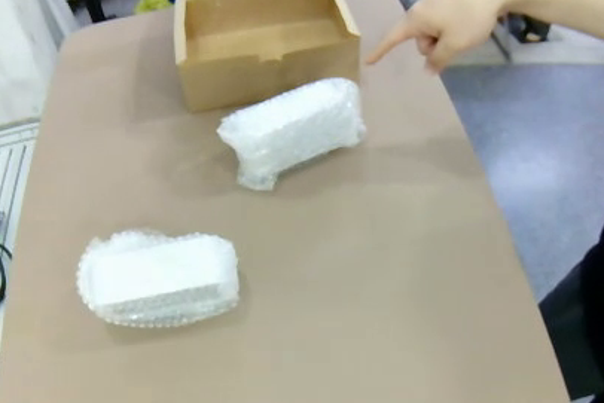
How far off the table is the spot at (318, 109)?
0.078 m.
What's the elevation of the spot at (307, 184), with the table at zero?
0.000 m.
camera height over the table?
0.500 m.
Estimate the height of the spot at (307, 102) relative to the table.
0.080 m.
